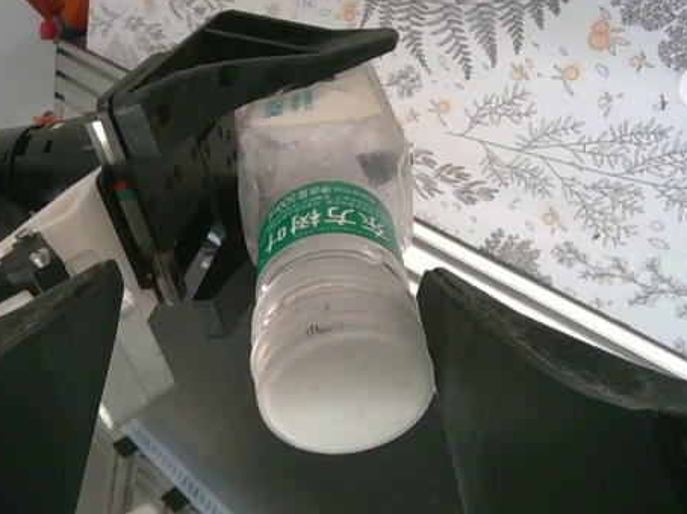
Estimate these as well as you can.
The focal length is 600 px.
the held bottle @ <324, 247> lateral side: Right.
